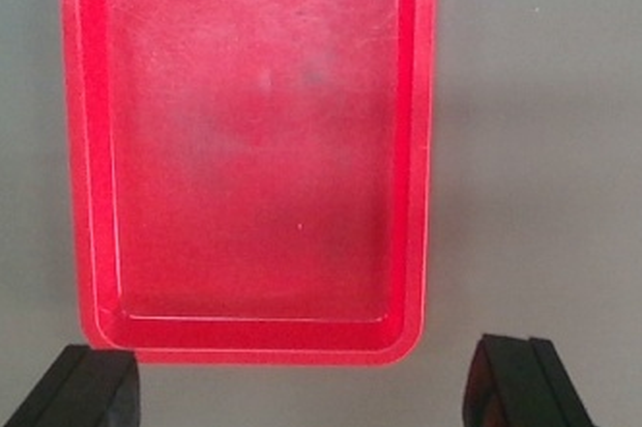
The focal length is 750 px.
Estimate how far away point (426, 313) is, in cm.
60.8
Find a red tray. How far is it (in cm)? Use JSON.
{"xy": [250, 62], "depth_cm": 56.6}
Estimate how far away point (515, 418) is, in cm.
18.7
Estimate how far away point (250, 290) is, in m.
0.601
